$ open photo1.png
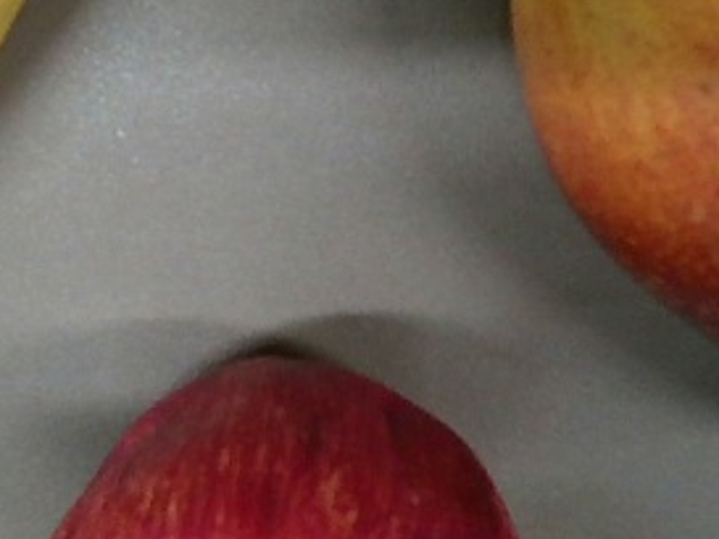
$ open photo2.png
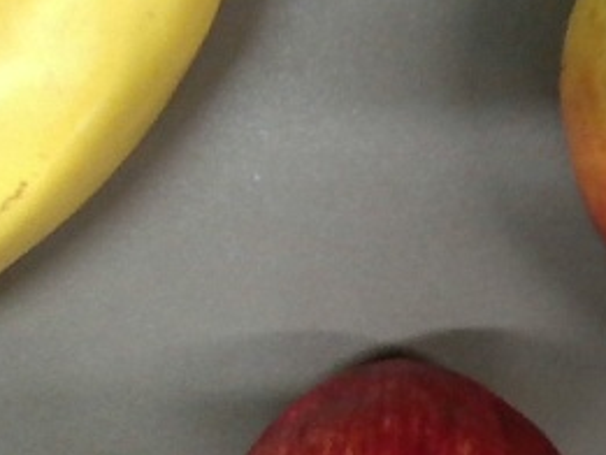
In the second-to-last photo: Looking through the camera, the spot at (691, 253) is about 12.4 cm away.
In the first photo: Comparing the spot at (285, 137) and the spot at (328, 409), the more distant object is the spot at (285, 137).
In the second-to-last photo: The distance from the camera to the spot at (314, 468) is 12.7 cm.
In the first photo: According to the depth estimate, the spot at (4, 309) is 17.3 cm from the camera.
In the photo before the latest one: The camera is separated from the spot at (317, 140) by 16.4 cm.
